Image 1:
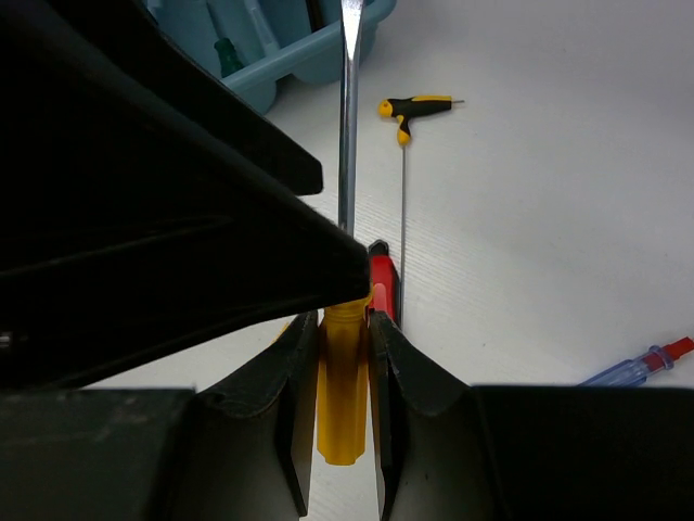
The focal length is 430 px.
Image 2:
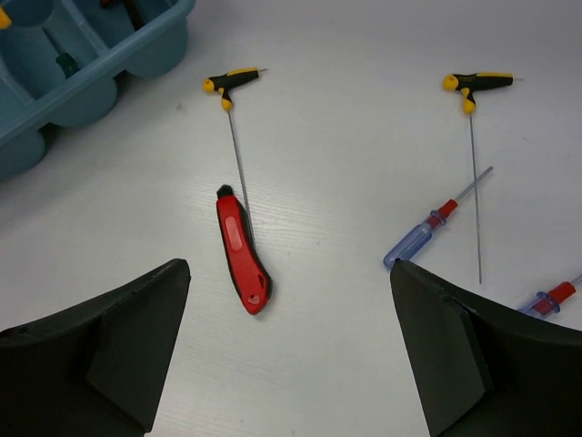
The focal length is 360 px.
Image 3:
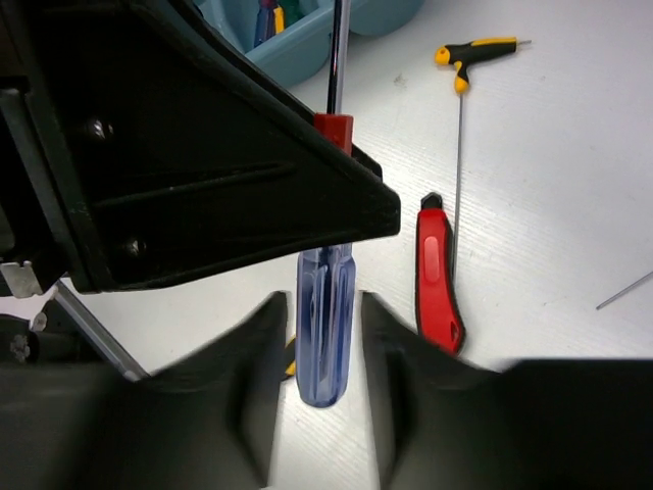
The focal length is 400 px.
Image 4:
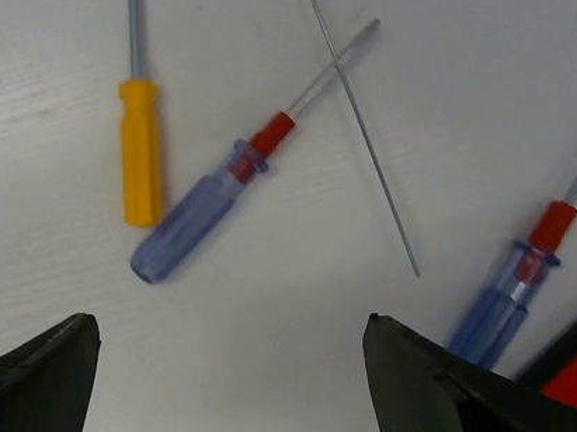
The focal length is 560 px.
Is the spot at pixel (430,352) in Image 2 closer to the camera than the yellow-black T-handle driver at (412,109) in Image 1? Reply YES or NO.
YES

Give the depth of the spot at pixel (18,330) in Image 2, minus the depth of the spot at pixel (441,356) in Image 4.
-0.034 metres

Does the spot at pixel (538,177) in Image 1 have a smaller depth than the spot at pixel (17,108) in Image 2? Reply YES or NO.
YES

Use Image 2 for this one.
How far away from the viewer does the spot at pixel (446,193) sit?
Approx. 0.398 metres

